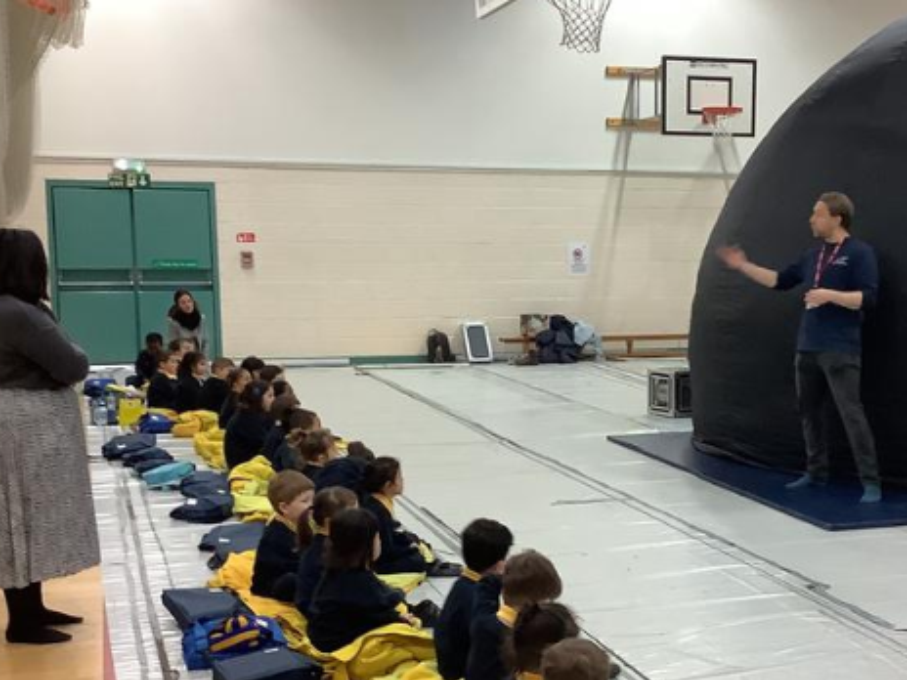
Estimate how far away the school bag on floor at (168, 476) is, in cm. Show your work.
Opposite edges: (142, 480), (195, 467)
True size ≈ 38.0 cm
Size in the image = √((195 − 142)² + (480 − 467)²) = 55 px
Focal length ≈ 1310 px
Distance from the camera = focal length × true size ÷ size in the image = 1310 × 38.0 ÷ 55 = 905.1 cm
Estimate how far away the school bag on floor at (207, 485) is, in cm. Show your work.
Opposite edges: (179, 486), (228, 481)
True size ≈ 32.5 cm
Size in the image = √((228 − 179)² + (486 − 481)²) = 49 px
Distance from the camera = focal length × true size ÷ size in the image = 1310 × 32.5 ÷ 49 = 868.9 cm
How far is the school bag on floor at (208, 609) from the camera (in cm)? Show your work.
Opposite edges: (160, 595), (247, 609)
True size ≈ 38.4 cm
Size in the image = √((247 − 160)² + (609 − 595)²) = 88 px
Distance from the camera = focal length × true size ÷ size in the image = 1310 × 38.4 ÷ 88 = 571.6 cm
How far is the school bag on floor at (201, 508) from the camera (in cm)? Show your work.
Opposite edges: (169, 516), (233, 505)
True size ≈ 39.2 cm
Size in the image = √((233 − 169)² + (516 − 505)²) = 65 px
Distance from the camera = focal length × true size ÷ size in the image = 1310 × 39.2 ÷ 65 = 790.0 cm
